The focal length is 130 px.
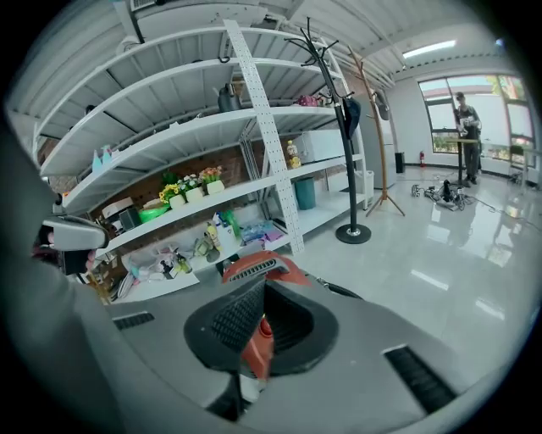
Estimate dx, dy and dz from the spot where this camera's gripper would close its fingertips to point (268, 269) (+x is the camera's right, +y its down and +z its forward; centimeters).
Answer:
(0.9, 5.5, 14.3)

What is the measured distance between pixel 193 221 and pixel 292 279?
1279 millimetres

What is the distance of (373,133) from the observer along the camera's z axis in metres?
1.328

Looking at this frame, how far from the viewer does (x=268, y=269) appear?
249 mm

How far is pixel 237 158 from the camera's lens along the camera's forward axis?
1254 millimetres

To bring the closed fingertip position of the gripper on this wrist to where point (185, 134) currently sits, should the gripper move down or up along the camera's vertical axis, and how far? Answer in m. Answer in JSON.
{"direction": "up", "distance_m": 0.546}

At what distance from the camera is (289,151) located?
2.827 ft

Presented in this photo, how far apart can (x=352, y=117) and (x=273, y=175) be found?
629 mm

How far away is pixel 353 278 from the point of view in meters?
0.598

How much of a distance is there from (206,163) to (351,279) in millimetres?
1502

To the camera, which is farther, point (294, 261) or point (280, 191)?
point (294, 261)

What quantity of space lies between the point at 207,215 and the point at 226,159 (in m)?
0.614

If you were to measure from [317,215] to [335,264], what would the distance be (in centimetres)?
44.3

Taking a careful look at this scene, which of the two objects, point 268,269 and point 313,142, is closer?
point 268,269

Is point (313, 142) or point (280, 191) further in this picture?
point (313, 142)

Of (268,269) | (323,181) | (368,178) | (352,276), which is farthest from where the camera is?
(323,181)

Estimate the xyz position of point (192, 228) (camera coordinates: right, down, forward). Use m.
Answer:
(-0.790, 0.131, 1.229)

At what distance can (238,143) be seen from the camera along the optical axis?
3.755 feet

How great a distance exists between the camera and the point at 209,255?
870 mm

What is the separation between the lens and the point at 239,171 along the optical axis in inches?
50.81

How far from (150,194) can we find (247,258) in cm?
133.7

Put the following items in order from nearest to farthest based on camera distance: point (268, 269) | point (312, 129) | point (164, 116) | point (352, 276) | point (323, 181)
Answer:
point (268, 269), point (352, 276), point (164, 116), point (312, 129), point (323, 181)

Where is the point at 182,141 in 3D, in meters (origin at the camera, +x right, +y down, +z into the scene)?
(-0.583, -0.506, 0.706)

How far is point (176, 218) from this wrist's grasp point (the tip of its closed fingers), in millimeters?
697

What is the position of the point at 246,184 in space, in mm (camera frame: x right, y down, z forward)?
(-119, -180, 707)

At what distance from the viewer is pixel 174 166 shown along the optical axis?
1034 millimetres

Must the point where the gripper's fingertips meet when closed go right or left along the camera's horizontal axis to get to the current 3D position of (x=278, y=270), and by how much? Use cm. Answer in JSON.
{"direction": "right", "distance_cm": 3.0}
